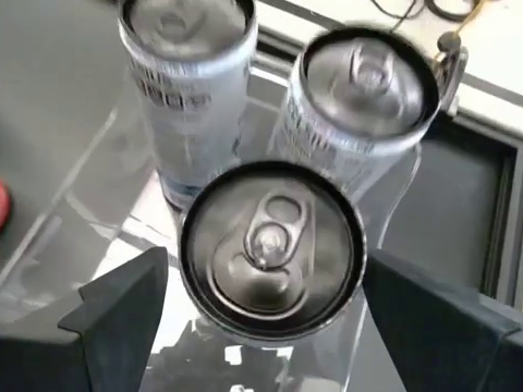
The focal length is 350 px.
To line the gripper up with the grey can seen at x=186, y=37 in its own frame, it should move 2.8 cm left and 6.6 cm up.
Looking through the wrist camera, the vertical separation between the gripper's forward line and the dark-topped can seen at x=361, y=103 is 4.3 cm up.
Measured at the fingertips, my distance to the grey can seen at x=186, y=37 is 9.2 cm.
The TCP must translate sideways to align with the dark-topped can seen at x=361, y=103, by 3.8 cm right.
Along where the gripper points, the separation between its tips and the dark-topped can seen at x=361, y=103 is 3.9 cm.
